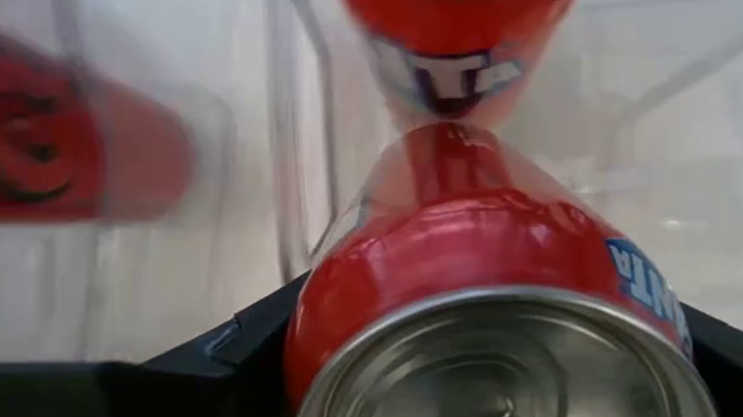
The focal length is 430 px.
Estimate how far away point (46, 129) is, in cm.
12.3
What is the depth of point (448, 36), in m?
0.097
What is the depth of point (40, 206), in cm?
12.9
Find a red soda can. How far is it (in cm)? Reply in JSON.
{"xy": [488, 331], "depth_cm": 6.2}
